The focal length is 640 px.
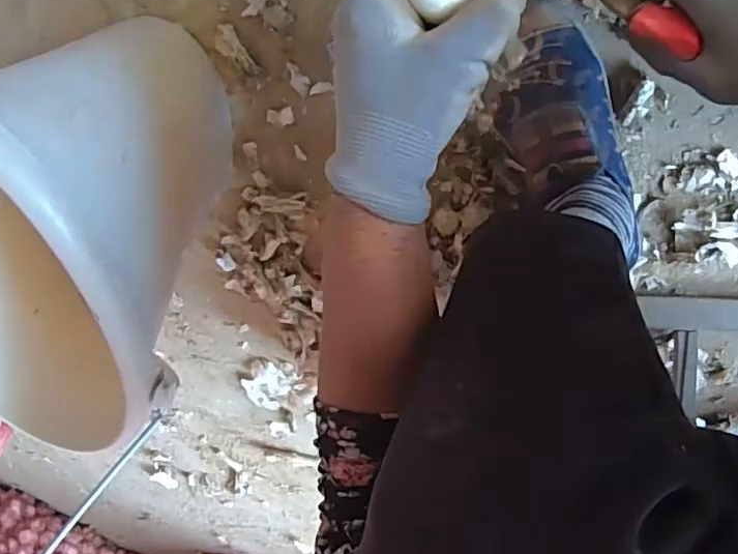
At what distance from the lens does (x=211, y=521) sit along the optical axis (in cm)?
119.6

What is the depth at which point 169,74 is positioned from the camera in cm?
47.0

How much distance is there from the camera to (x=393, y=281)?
0.298 metres

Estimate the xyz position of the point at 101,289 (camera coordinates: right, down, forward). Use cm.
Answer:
(-15.8, 0.6, 34.9)

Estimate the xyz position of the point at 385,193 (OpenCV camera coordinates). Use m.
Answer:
(0.007, -0.036, 0.278)

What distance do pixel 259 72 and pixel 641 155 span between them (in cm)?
32.6

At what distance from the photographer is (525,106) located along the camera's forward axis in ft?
1.437

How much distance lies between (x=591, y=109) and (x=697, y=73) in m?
0.168

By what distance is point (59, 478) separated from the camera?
1342 millimetres

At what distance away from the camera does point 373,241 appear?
289mm

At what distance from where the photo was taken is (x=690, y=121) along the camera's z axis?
1.426ft

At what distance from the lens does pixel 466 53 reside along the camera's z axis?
0.257m

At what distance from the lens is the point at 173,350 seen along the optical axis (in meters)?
0.832

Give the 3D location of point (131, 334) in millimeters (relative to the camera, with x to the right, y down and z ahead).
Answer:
(-152, 34, 383)
